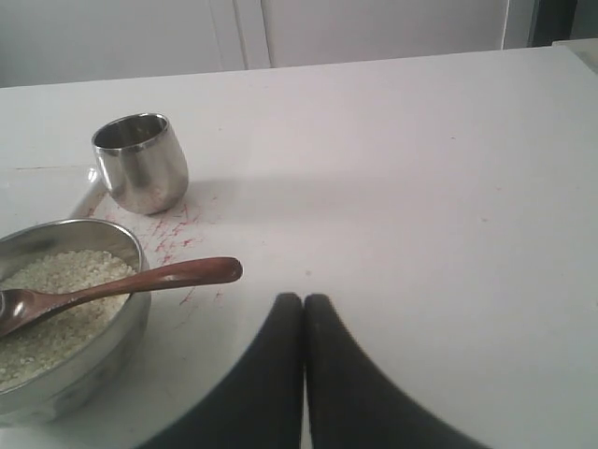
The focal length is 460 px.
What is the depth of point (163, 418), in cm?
28.1
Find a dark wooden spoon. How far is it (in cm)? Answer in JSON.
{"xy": [140, 279], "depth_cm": 26.6}
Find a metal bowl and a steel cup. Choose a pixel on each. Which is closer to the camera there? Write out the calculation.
Metal bowl: at (112, 327), depth ≈ 25.2 cm
Steel cup: at (141, 164), depth ≈ 40.6 cm
Compare the depths: 25.2 < 40.6
Closer: metal bowl
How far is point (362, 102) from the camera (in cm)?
61.2
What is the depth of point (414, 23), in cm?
107.2
